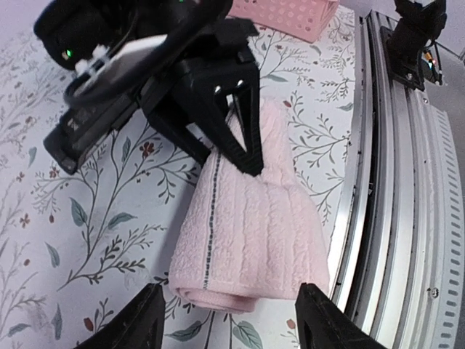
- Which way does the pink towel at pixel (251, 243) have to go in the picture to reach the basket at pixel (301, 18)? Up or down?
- Up.
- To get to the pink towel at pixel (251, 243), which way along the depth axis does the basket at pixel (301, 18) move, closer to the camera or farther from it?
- Closer.
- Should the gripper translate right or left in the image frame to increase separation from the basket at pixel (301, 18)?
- Left.
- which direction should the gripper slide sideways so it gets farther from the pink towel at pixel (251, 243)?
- Left.
